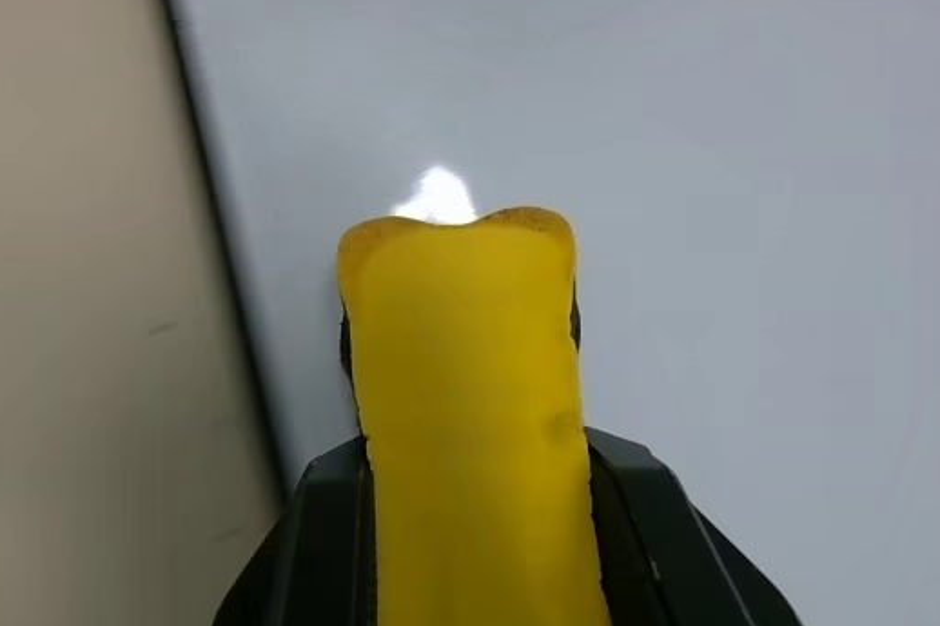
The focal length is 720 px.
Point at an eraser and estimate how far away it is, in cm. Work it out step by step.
Location: (476, 489)
Edge pixels: (374, 488), (588, 467)
Span in pixels = sqrt((588 - 374)^2 + (488 - 467)^2) = 215 px
Physical span: about 2.5 cm
Depth = focal length * physical span / span in pixels = 720 * 2.5 / 215 = 8.4 cm
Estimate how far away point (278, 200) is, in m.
0.12
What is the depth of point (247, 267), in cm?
12.0
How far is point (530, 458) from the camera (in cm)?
8.2
